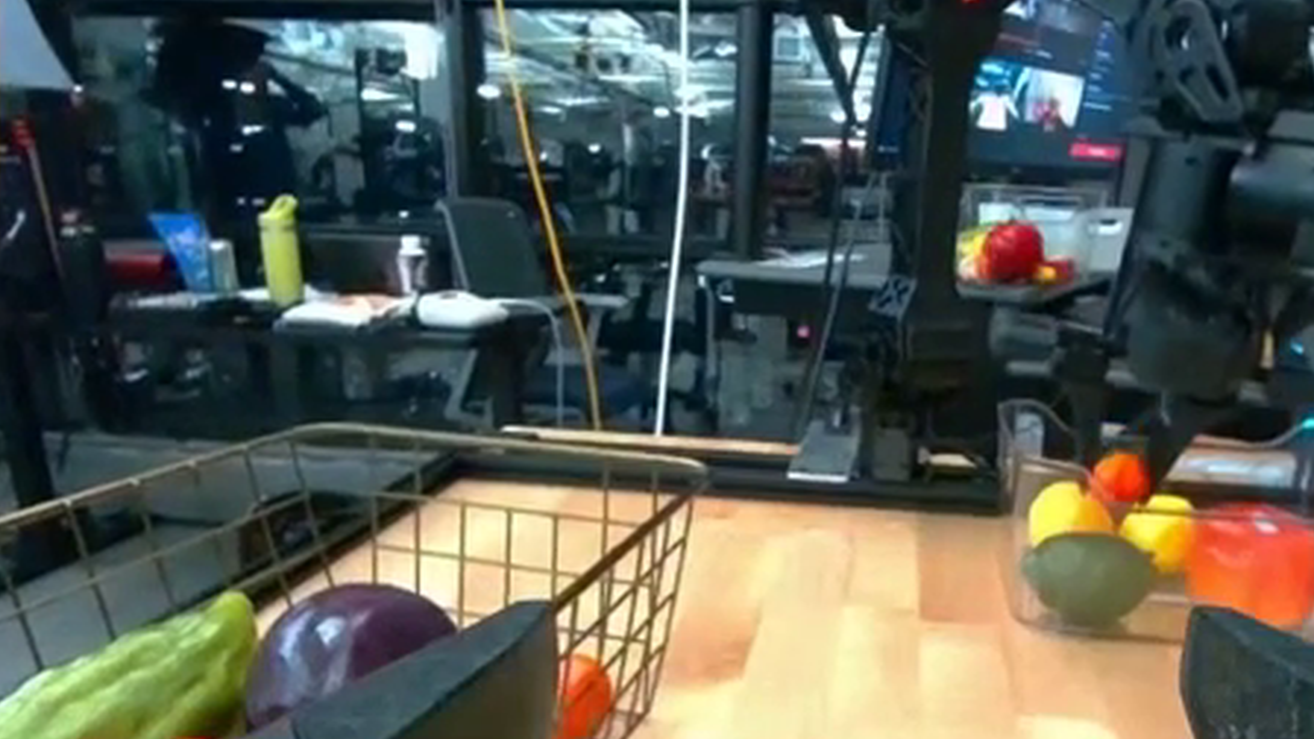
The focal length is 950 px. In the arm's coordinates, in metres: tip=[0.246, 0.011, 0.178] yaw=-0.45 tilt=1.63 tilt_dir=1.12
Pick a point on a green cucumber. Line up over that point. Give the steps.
Green cucumber: at (71, 708)
Going straight down, the gripper lands: below the image
Gap right in the image ≈ -0.230 m
Gap up in the image ≈ 0.157 m
Image right, in the arm's axes = (cos(yaw), sin(yaw)) = (cos(-0.45), sin(-0.45)) = (0.900, -0.435)
Image up, in the arm's axes = (-sin(yaw), cos(yaw)) = (0.435, 0.900)
Move = gap right × image right + gap up × image up = -0.230 × (0.900, -0.435) + 0.157 × (0.435, 0.900) = (-0.139, 0.241) m
New position = tip + move = (0.246, 0.011) + (-0.139, 0.241) = (0.107, 0.252) m
Distance to move = √((-0.139)² + 0.241²) = 0.278 m
Lined up already (within 0.02 m)? 0.278 ≥ 0.02, so no
